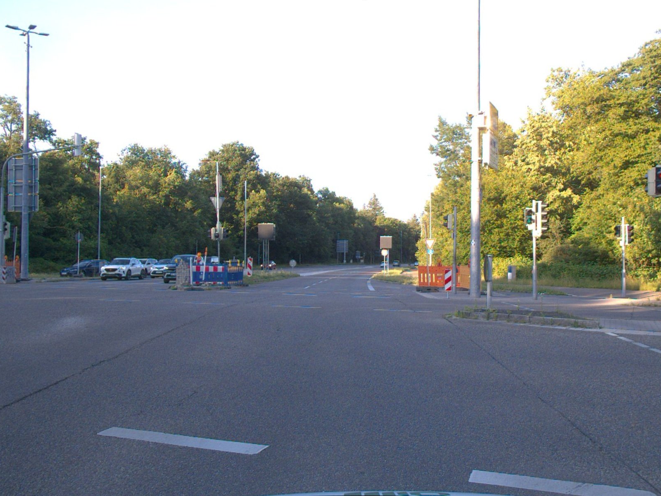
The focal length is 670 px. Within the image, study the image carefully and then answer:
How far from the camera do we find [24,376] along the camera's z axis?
8236 mm

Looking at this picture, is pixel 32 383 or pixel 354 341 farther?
pixel 354 341

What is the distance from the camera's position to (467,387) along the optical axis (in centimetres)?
728

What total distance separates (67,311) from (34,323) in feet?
8.17

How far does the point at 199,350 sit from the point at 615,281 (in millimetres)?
30677

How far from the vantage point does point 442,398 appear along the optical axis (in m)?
6.77

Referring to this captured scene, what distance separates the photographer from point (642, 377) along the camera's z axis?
7.89 meters

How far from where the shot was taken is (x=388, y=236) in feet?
210

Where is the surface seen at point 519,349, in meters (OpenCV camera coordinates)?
(2.86, 1.47, 10.01)

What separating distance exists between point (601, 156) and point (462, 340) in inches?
1556

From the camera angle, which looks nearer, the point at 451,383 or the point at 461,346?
the point at 451,383

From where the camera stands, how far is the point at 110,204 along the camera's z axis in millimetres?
75783

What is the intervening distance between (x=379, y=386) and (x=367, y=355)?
2.12 meters

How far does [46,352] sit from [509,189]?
47272mm

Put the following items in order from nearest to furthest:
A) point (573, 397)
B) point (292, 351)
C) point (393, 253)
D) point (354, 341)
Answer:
1. point (573, 397)
2. point (292, 351)
3. point (354, 341)
4. point (393, 253)

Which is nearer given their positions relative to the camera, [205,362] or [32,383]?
[32,383]

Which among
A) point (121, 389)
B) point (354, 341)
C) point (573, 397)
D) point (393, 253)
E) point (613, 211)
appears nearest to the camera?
point (573, 397)

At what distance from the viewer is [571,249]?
1838 inches

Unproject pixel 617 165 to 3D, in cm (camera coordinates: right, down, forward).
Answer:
(1875, -516, 4282)

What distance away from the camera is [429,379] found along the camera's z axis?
7.75 metres

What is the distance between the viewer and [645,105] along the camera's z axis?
4347cm

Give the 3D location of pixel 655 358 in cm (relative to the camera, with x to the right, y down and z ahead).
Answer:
(459, 149, 924)

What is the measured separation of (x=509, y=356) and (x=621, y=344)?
2.50m
